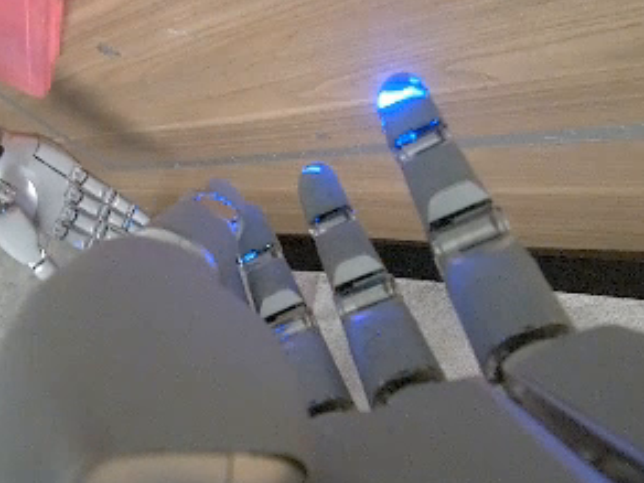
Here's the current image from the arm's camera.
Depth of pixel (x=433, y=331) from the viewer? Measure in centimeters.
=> Maybe 66.4 cm.
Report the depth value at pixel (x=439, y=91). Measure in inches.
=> About 17.3 in.
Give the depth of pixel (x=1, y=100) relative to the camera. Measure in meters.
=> That's 0.626 m.
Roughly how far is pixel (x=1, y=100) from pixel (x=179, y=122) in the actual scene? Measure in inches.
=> Around 11.5 in.
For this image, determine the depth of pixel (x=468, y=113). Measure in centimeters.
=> Somewhere near 46.0 cm.
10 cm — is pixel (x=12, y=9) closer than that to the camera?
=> no
